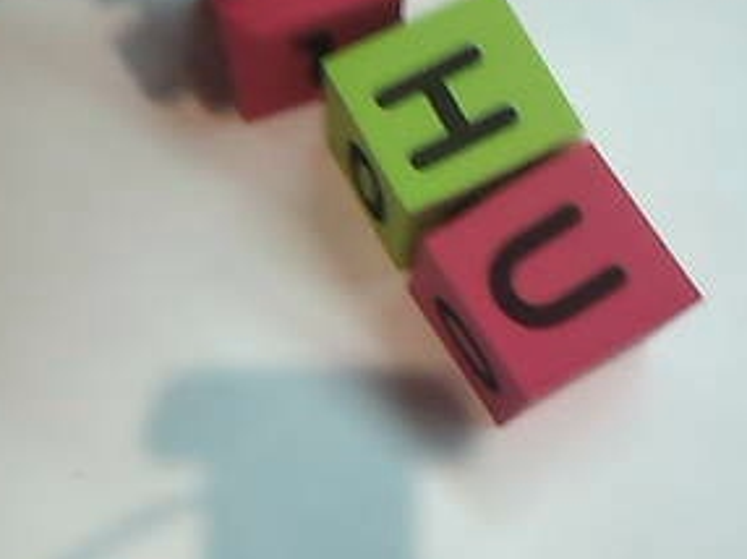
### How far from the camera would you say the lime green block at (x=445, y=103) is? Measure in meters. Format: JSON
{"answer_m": 0.316}

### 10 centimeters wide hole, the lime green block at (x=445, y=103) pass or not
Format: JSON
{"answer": true}

